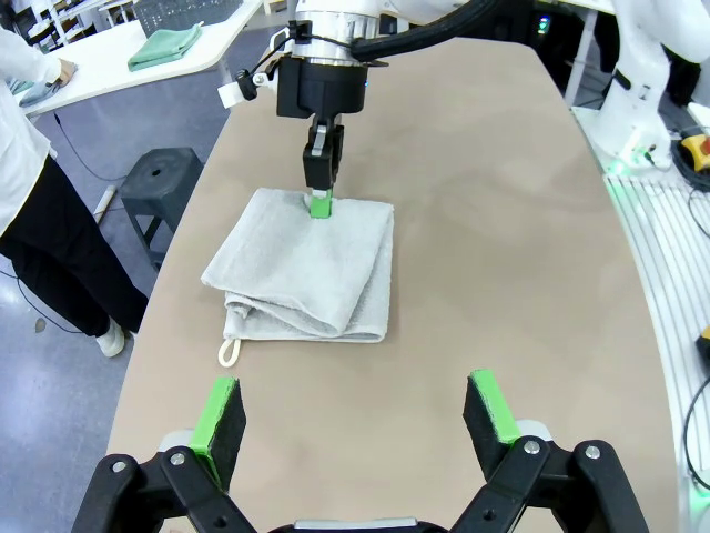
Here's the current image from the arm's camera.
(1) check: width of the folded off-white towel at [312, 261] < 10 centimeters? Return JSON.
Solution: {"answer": false}
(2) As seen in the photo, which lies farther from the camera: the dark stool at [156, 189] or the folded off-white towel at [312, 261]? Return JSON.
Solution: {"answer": "dark stool"}
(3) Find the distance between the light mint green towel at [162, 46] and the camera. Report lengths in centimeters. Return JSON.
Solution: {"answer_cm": 84.0}
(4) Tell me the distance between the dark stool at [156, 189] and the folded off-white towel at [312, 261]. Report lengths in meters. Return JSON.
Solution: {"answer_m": 1.079}
